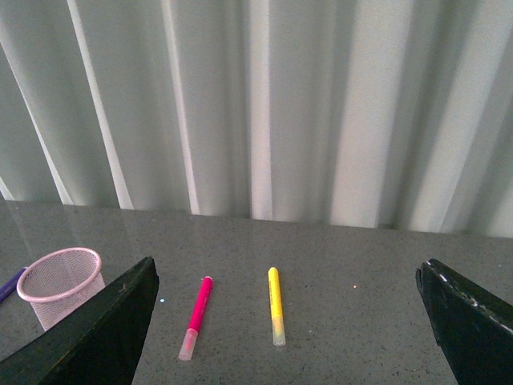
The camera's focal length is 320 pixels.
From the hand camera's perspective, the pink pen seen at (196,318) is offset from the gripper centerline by 28.8 cm down.
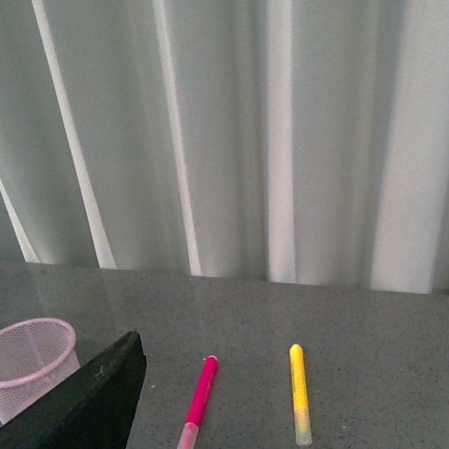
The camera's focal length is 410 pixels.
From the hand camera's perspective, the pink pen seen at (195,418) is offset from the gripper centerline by 28.9 cm down.
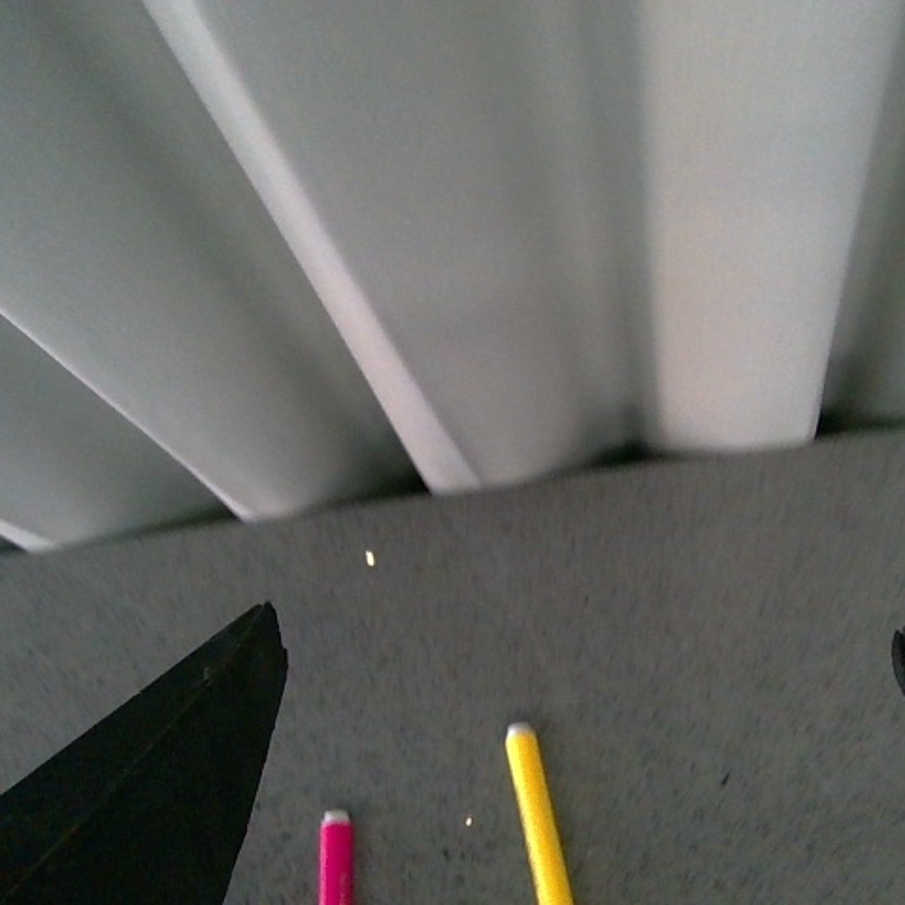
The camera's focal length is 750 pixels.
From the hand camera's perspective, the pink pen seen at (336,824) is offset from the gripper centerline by 29.3 cm down.
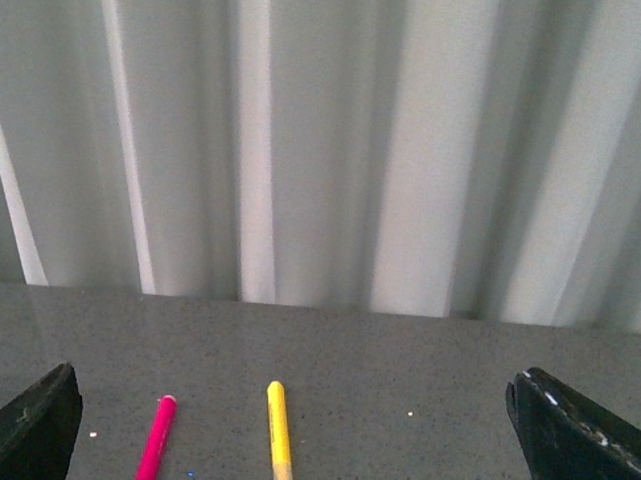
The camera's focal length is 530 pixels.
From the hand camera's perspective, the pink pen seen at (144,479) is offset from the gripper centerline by 28.9 cm down.
